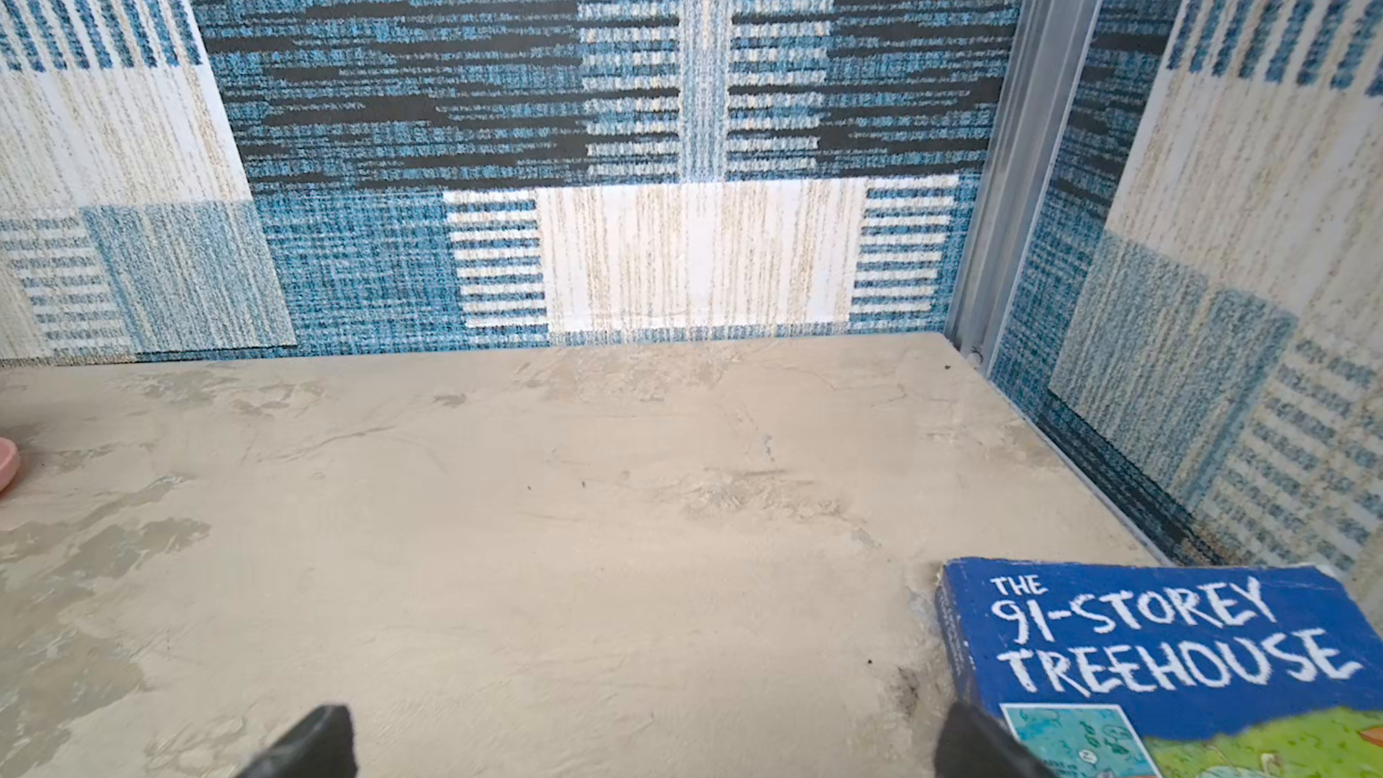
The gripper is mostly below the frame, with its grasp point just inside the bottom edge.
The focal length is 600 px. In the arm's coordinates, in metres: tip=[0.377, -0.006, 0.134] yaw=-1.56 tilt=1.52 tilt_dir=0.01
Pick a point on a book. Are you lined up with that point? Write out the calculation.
Book: pixel (1172, 645)
Where the gripper would land if it went straight down: below the picture
Gap right in the picture ≈ 0.185 m
Gap up in the picture ≈ 0.085 m
Picture right, in the arm's axes = (cos(yaw), sin(yaw)) = (cos(-1.56), sin(-1.56)) = (0.011, -1.000)
Picture up, in the arm's axes = (-sin(yaw), cos(yaw)) = (1.000, 0.011)
Move = gap right × picture right + gap up × picture up = 0.185 × (0.011, -1.000) + 0.085 × (1.000, 0.011) = (0.087, -0.184) m
Goal = tip + move = (0.377, -0.006) + (0.087, -0.184) = (0.464, -0.190) m
Distance to move = √(0.087² + (-0.184)²) = 0.204 m
Lined up (within 0.02 m)? 0.204 ≥ 0.02, so no
